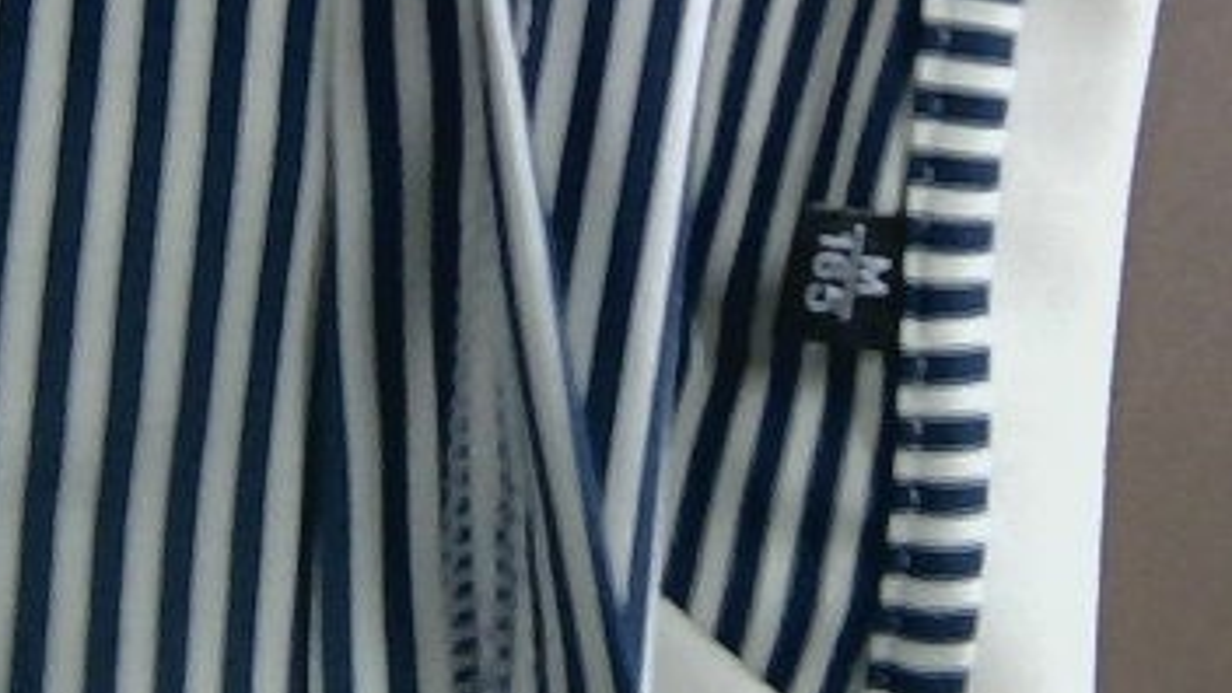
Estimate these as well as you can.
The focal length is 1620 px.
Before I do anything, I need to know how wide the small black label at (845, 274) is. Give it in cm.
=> 1.1cm.
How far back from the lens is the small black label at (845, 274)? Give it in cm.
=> 16.6cm.
